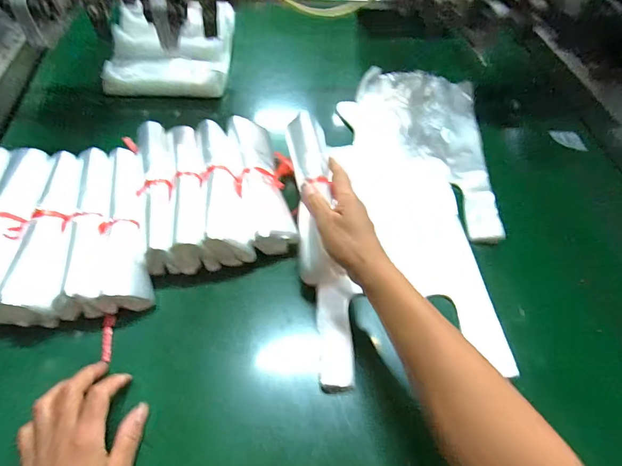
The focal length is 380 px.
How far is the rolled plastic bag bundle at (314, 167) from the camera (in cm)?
44.8
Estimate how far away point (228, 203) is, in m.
0.458
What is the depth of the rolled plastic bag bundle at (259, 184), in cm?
50.3
